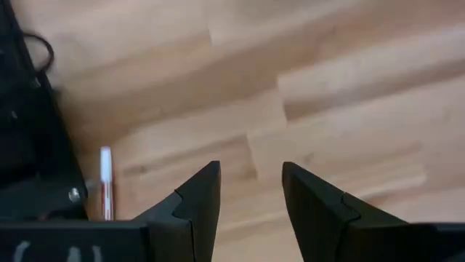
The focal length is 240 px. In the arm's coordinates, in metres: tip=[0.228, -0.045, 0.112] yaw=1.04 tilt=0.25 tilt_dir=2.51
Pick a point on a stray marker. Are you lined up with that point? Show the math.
Stray marker: at (106, 183)
Going straight down, the gripper lands at: (242, 141)
Error right in the image ≈ -0.136 m
Error up in the image ≈ -0.043 m
Image right, in the arm's axes = (cos(yaw), sin(yaw)) = (cos(1.04), sin(1.04)) = (0.506, 0.862)
Image up, in the arm's axes = (-sin(yaw), cos(yaw)) = (-0.862, 0.506)
Move = error right · image right + error up · image up = -0.136 · (0.506, 0.862) + (-0.043) · (-0.862, 0.506) = (-0.032, -0.139) m
Target = tip + move = (0.228, -0.045) + (-0.032, -0.139) = (0.196, -0.184) m
Distance to move = √((-0.032)² + (-0.139)²) = 0.143 m
Lined up (within 0.02 m)? 0.143 ≥ 0.02, so no
